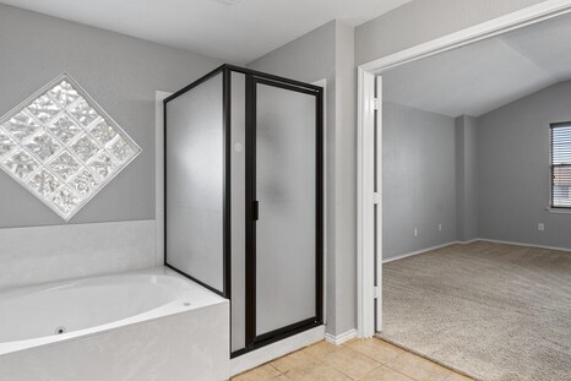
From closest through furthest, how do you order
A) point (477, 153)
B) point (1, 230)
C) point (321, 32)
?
point (1, 230)
point (321, 32)
point (477, 153)

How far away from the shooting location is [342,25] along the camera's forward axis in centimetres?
262

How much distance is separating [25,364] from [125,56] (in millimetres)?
2254

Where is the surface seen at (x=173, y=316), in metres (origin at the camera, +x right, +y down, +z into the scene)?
(-0.63, 0.70, 1.80)

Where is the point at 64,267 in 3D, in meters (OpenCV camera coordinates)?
(-1.64, 0.57, 2.31)

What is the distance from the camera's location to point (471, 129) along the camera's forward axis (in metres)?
7.09

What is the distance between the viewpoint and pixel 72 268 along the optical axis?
234 centimetres

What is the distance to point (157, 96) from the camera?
280cm

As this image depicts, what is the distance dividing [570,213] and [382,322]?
5.12 m

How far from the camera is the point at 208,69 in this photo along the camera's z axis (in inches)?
124

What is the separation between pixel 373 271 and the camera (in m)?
2.73

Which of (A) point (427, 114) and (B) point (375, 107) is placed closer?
(B) point (375, 107)

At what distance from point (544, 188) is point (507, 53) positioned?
297cm

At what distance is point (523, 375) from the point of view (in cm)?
225

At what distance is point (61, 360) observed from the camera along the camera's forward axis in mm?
1441

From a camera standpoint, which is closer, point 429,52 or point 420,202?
point 429,52

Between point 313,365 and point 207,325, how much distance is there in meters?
0.80

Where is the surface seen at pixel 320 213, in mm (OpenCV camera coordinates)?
(249, 180, 2623)

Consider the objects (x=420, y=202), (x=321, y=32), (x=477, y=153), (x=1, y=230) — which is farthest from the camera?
(x=477, y=153)

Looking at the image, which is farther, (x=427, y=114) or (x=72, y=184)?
(x=427, y=114)

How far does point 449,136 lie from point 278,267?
5531 mm

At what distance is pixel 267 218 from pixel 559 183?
6312 millimetres

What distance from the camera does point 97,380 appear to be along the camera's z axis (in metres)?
1.54
